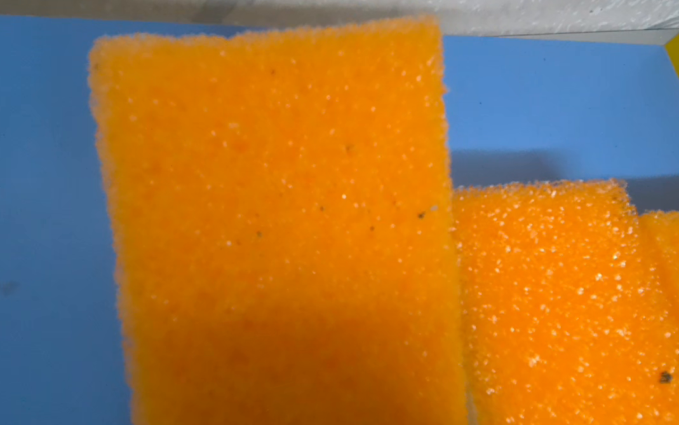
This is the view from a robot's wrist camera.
- camera depth of the point at (x=591, y=235): 14.0 cm.
- the orange sponge at (x=285, y=261) observed depth: 8.1 cm.
- the point at (x=652, y=150) depth estimate: 18.7 cm.
- camera range to the point at (x=575, y=317): 12.8 cm.
- the point at (x=13, y=347) z-depth: 11.0 cm.
